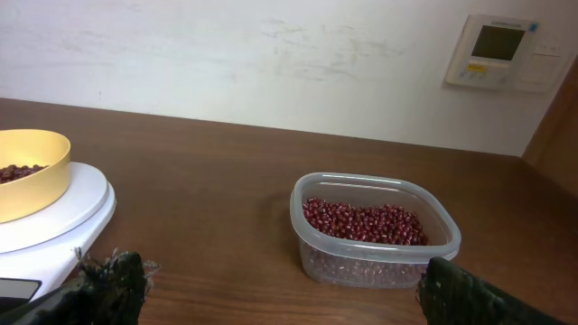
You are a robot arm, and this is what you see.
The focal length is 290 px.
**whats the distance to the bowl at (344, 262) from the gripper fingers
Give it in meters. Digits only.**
0.185

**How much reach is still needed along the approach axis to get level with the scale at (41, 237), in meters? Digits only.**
0.136

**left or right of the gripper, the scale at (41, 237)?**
left

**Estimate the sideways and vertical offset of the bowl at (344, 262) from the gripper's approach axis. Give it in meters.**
0.051 to the right, 0.120 down

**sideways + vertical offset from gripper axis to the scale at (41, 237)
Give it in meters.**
0.222 to the left, 0.100 down

